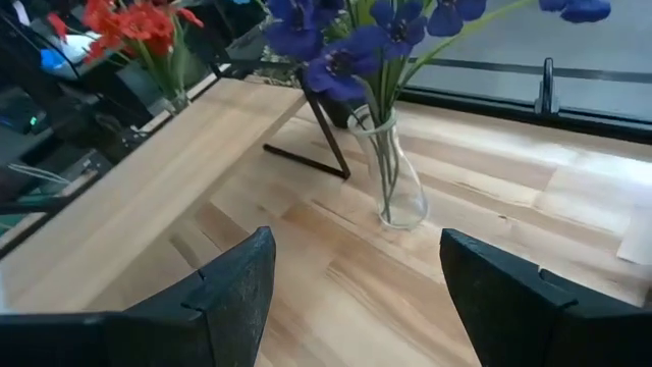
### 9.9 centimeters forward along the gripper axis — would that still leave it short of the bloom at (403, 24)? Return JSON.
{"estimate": true}

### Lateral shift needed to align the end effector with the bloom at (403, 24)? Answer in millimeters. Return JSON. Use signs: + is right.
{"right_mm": 37}

